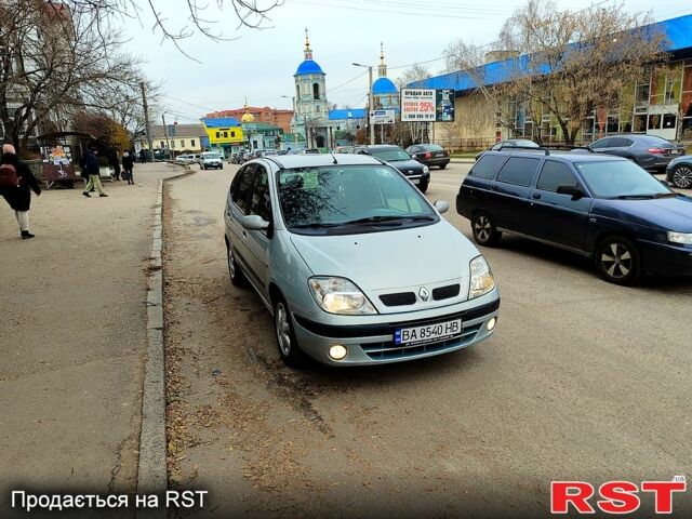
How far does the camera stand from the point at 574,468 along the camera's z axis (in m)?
3.00

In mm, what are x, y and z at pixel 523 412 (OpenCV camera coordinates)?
(1252, 1077, 3596)

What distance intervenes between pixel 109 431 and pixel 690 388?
4.20 m

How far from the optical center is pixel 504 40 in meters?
40.6

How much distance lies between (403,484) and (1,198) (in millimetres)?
22248

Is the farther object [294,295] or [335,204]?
[335,204]

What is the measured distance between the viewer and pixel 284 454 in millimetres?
3217

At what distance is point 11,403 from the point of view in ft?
12.6

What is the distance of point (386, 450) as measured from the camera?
3223mm

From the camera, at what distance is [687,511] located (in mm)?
2674

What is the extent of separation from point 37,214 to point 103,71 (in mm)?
11874

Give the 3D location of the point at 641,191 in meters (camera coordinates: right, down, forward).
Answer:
(4.05, -0.92, 6.99)

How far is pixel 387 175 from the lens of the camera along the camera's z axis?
5.42 m

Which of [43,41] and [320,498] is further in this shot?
[43,41]

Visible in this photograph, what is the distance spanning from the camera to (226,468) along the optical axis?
3.11 m

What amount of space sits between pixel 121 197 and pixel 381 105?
2277 inches

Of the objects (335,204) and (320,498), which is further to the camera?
(335,204)

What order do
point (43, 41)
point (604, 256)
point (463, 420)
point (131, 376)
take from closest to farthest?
1. point (463, 420)
2. point (131, 376)
3. point (604, 256)
4. point (43, 41)

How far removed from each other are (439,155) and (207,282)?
75.1 ft

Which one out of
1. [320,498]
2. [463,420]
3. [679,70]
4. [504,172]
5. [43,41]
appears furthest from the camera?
[679,70]

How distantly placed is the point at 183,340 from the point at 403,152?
13.7 metres

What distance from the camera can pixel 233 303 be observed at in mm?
6305

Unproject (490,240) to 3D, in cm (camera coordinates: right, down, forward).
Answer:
(252, -33, 891)
